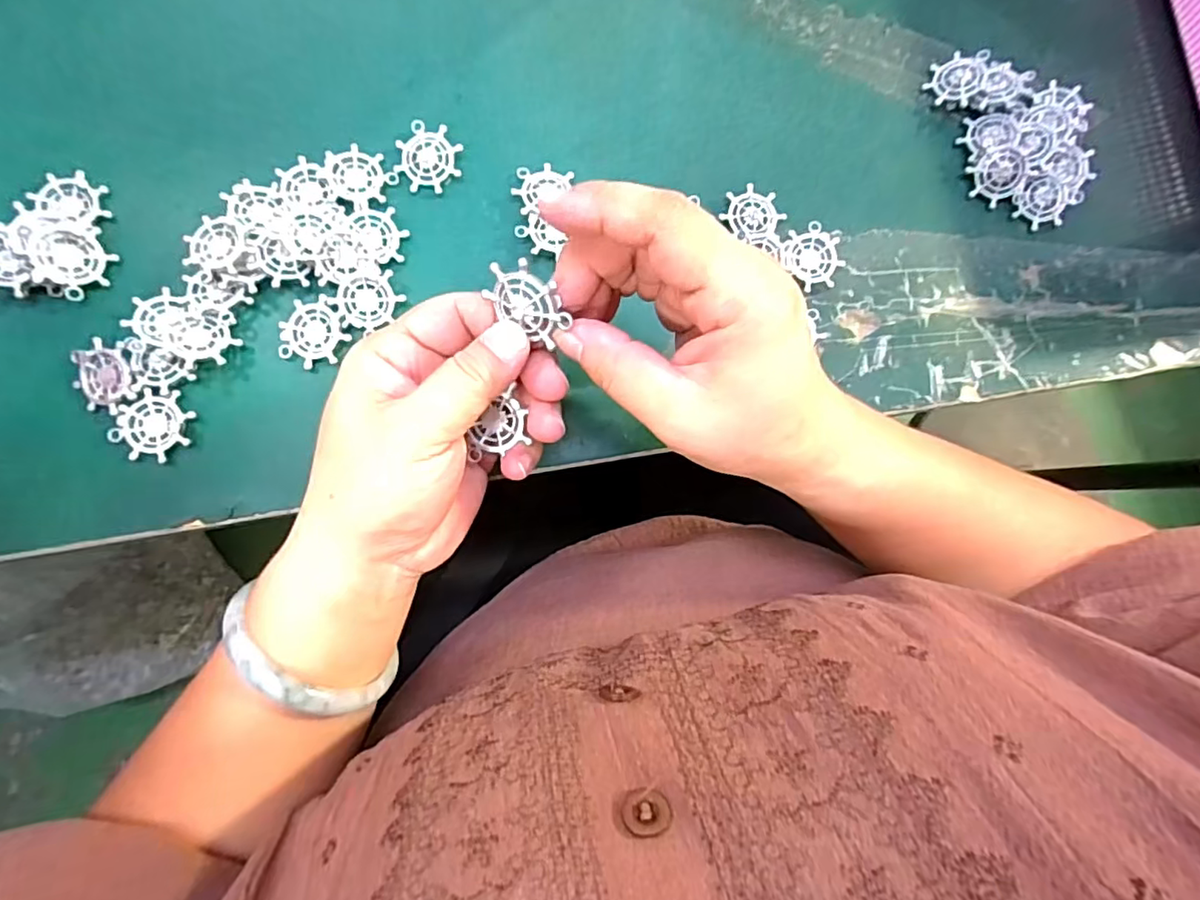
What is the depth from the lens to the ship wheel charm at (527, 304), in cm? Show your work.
Opposite edges: (490, 264), (569, 327)
Physical size across the line of sight ≈ 3.5 cm
Size in the image = √((569 - 490)² + (327 - 264)²) = 101 px
Focal length ≈ 580 px
Depth = focal length × physical size / size in the image = 580 × 3.5 / 101 = 20.1 cm
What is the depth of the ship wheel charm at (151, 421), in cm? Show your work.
Opposite edges: (107, 438), (189, 438)
Physical size across the line of sight ≈ 3.7 cm
Size in the image = 189 - 107 = 82 px
Depth = focal length × physical size / size in the image = 580 × 3.7 / 82 = 26.2 cm
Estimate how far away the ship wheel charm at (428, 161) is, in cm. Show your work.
Opposite edges: (415, 120), (415, 193)
Physical size across the line of sight ≈ 3.6 cm
Size in the image = 193 - 120 = 73 px
Depth = focal length × physical size / size in the image = 580 × 3.6 / 73 = 28.6 cm
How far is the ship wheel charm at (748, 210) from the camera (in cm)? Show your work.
Opposite edges: (720, 221), (775, 193)
Physical size across the line of sight ≈ 3.1 cm
Size in the image = √((775 - 720)² + (221 - 193)²) = 62 px
Depth = focal length × physical size / size in the image = 580 × 3.1 / 62 = 29.0 cm
